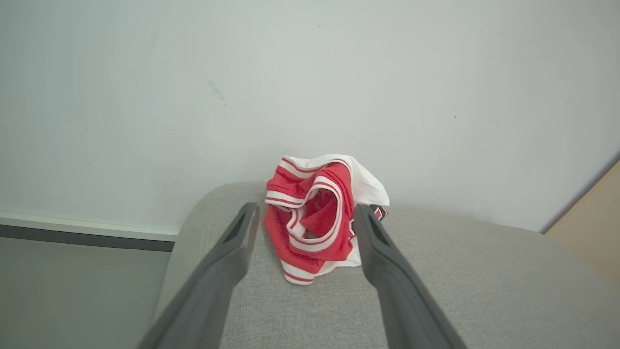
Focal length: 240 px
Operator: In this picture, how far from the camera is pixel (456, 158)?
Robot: Close to 0.642 m.
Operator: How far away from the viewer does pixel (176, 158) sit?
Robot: It's about 0.491 m away.
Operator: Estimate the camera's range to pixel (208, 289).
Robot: 0.066 m, roughly.
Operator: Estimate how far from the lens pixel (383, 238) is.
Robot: I'd say 0.085 m.
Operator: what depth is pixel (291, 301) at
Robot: 0.224 m, roughly.
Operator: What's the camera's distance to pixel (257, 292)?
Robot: Roughly 0.228 m.
